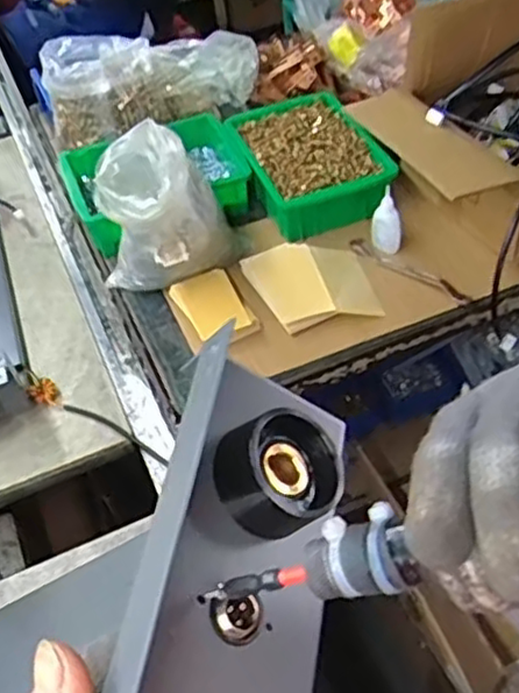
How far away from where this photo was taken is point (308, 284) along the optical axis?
3.038ft

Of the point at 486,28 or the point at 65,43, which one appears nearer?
the point at 486,28

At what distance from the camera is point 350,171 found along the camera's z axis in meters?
1.023

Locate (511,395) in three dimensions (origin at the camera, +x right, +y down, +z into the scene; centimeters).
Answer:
(6.1, 1.2, 17.2)

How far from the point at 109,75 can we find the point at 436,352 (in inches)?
28.80

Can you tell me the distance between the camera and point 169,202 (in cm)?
83.4

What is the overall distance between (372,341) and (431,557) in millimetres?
731

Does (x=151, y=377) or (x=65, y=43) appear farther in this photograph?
(x=65, y=43)

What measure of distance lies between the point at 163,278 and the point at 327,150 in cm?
32.7

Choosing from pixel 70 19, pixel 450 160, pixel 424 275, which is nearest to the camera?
pixel 450 160

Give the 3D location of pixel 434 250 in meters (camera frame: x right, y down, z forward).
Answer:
(0.253, -0.137, 1.035)

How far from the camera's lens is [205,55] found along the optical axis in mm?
1208

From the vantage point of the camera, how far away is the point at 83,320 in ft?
3.219

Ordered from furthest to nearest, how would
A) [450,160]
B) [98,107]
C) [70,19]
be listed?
[70,19] → [98,107] → [450,160]

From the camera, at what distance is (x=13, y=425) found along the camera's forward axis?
0.870 m

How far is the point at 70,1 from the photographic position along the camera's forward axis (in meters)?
1.779

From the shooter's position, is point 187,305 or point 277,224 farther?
point 277,224

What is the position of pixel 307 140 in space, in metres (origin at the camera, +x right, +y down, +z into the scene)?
(0.072, -0.304, 1.082)

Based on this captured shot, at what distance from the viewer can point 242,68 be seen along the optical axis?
1226mm

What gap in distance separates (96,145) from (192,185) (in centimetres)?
25.5

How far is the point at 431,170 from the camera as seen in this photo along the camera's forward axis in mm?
843

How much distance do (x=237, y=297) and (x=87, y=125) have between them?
0.399 m

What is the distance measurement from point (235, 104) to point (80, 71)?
30.6 centimetres
